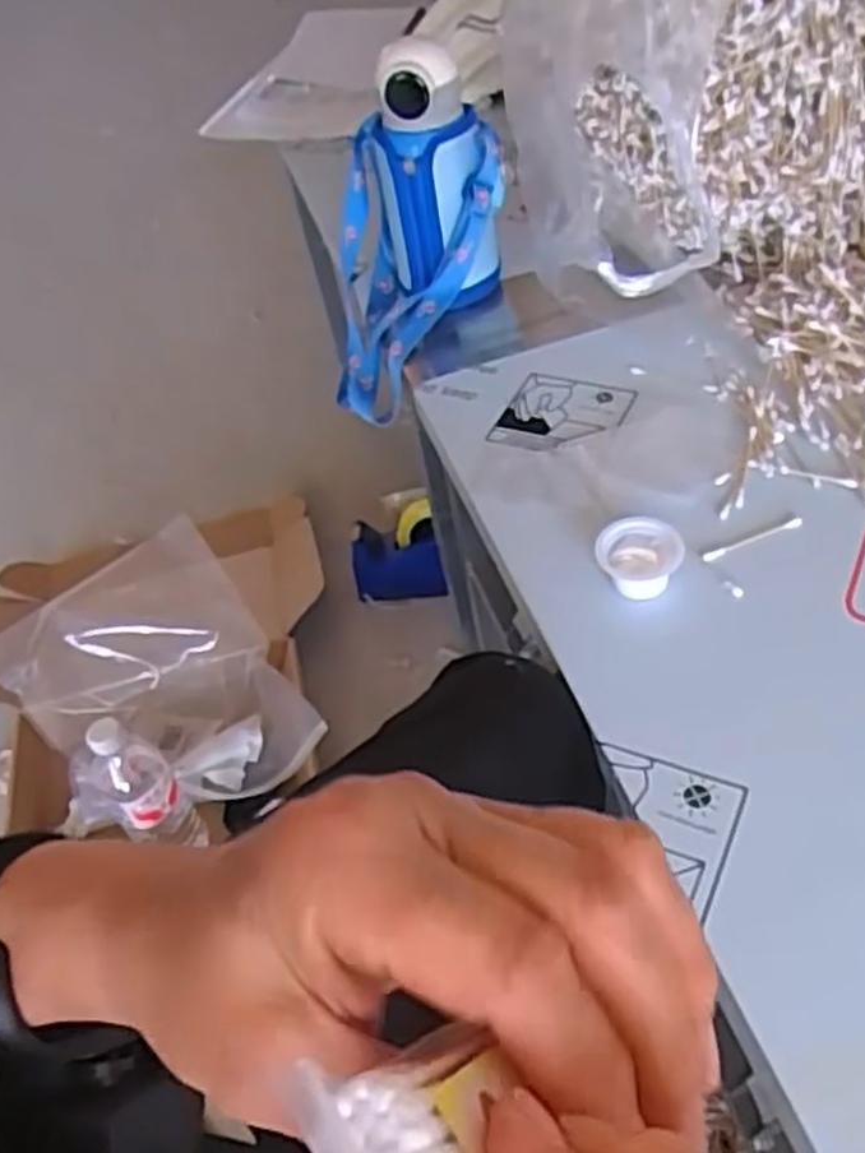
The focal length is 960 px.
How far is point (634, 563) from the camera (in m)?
0.604
